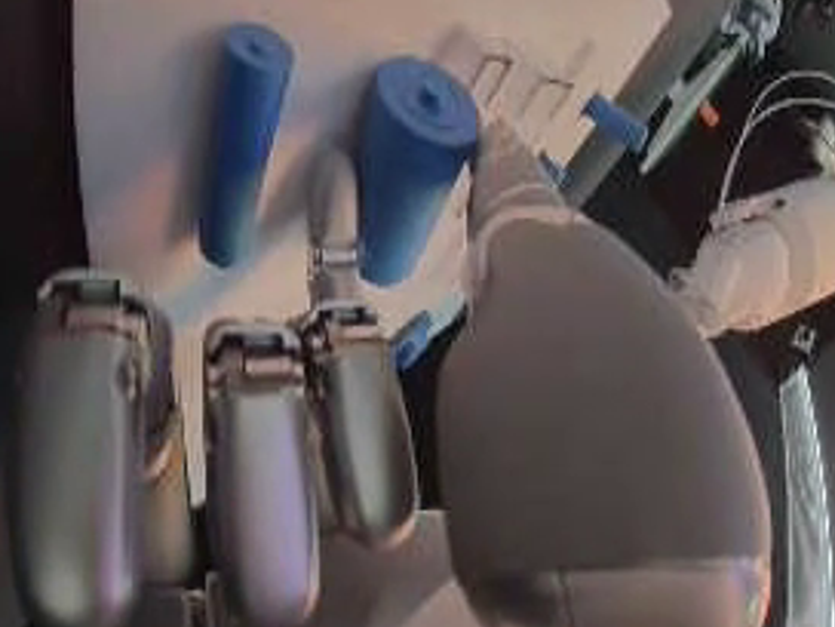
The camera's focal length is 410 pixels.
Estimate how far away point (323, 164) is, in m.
0.12
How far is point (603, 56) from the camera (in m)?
0.23
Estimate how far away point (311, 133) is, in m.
0.12
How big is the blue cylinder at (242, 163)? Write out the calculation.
Actual size ≈ 4.8 cm
Edges: (230, 267), (260, 26)
Size in pixels = √((260 - 230)² + (267 - 26)²) = 243 px
